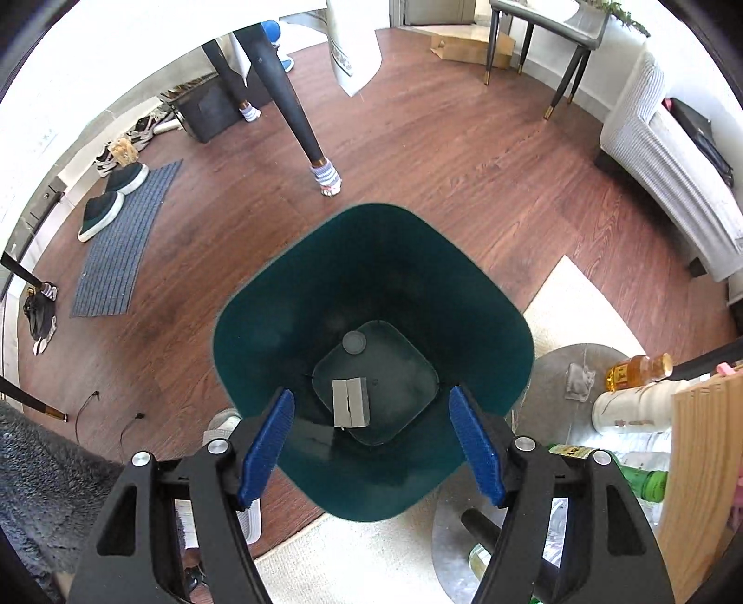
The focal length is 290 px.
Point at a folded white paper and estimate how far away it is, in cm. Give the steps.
Position in the image: (351, 402)
Edges: (332, 405), (368, 401)
Size in pixels = sqrt((368 - 332)**2 + (405 - 401)**2) = 36 px
Physical size ~ 5.7 cm
Distance = focal length * physical size / size in pixels = 290 * 5.7 / 36 = 45.9 cm
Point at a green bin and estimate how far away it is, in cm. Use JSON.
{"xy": [372, 242], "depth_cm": 29.9}
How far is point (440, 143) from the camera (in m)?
0.677
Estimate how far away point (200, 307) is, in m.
0.535
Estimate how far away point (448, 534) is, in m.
0.274
